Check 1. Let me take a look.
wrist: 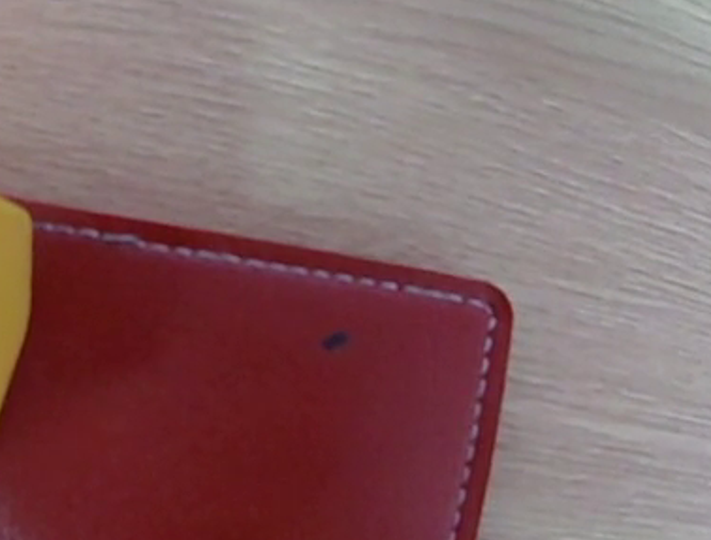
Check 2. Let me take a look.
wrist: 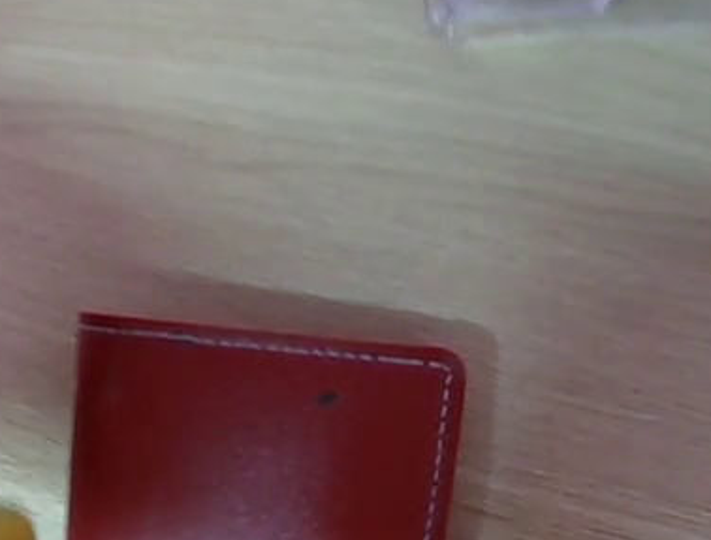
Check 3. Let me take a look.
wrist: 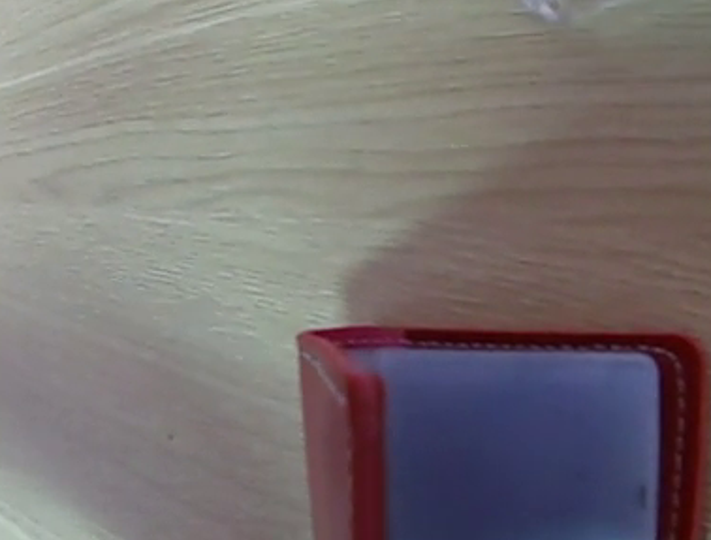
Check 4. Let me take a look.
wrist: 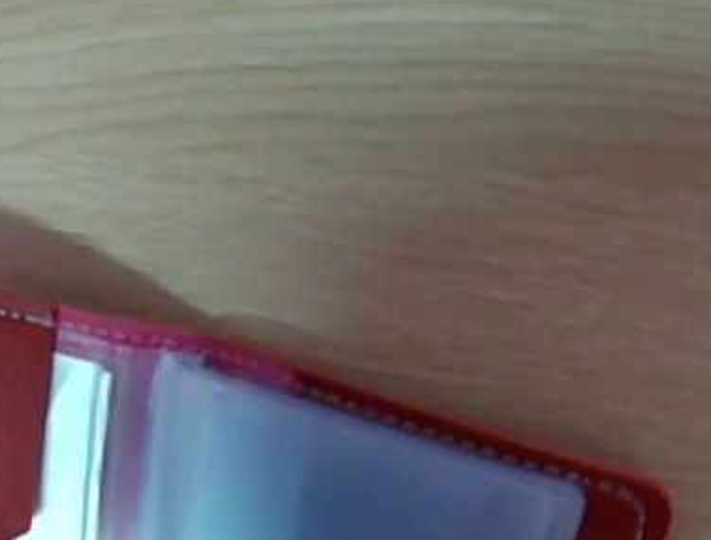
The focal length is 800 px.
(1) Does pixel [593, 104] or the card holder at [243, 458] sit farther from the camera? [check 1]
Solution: pixel [593, 104]
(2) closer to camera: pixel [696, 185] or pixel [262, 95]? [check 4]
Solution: pixel [696, 185]
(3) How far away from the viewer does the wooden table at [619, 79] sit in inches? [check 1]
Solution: 4.7 inches
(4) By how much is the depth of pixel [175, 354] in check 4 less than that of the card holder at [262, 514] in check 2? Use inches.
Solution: 0.9 inches
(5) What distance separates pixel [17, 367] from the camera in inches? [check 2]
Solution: 6.7 inches
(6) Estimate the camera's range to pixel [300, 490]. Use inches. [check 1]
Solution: 3.8 inches
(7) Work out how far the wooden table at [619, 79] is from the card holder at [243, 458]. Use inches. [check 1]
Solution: 3.2 inches
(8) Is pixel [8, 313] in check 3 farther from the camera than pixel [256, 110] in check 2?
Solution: yes
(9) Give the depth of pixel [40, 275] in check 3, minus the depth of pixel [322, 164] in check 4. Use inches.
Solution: 5.6 inches
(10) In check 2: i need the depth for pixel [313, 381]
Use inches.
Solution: 5.7 inches
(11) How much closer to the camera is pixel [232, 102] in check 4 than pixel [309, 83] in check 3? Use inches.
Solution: 1.7 inches
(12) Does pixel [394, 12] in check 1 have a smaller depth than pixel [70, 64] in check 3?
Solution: yes
